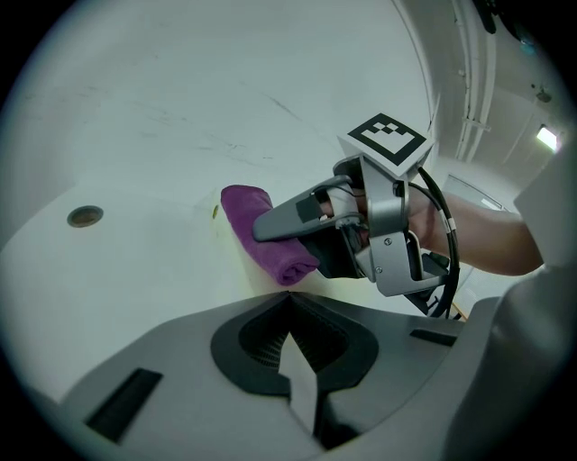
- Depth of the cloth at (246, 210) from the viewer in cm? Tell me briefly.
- Approximately 15.7cm.
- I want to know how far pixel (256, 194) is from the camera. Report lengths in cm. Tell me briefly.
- Approximately 17.8cm.
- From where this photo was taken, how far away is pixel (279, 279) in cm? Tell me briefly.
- 13.2cm.
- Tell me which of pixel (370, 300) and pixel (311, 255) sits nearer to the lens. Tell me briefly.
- I'd say pixel (311, 255).
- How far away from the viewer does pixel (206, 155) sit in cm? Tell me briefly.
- About 24.9cm from the camera.
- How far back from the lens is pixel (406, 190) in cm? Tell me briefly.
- Close to 9.0cm.
